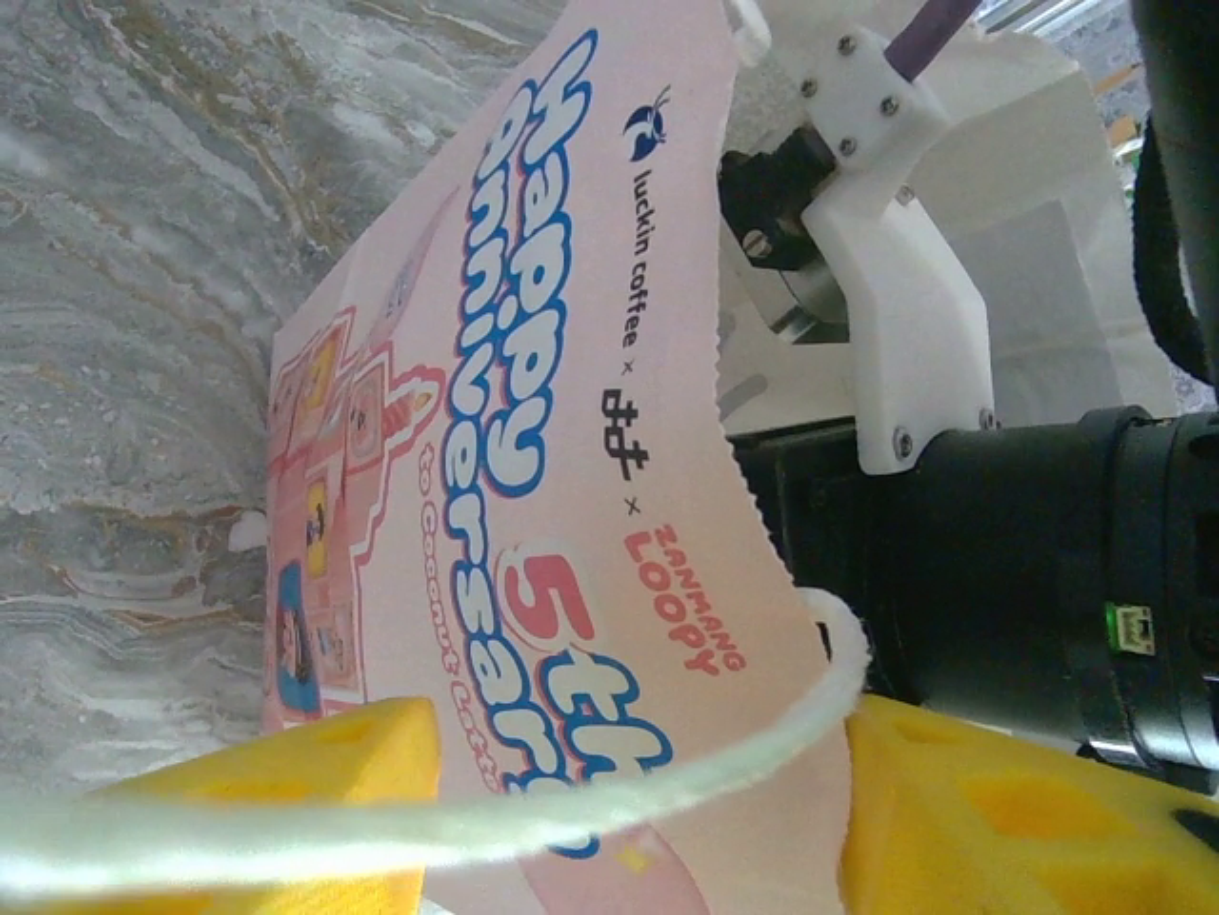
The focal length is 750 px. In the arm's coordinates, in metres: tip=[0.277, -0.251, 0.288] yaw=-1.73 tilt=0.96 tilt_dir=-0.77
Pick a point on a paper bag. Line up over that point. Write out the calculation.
Paper bag: at (519, 538)
Spot straight below the gripper: (201, 699)
Gap right in the picture ≈ -0.003 m
Gap up in the picture ≈ 0.029 m
Picture right, in the arm's axes = (cos(yaw), sin(yaw)) = (cos(-1.73), sin(-1.73)) = (-0.159, -0.987)
Picture up, in the arm's axes = (-sin(yaw), cos(yaw)) = (0.987, -0.159)
Move = gap right * picture right + gap up * picture up = -0.003 * (-0.159, -0.987) + 0.029 * (0.987, -0.159) = (0.029, -0.002) m
Goal = tip + move = (0.277, -0.251) + (0.029, -0.002) = (0.306, -0.253) m
Distance to move = sqrt(0.029^2 + (-0.002)^2) = 0.029 m
Lined up before the move (within 0.02 m)? 0.029 >= 0.02, so no
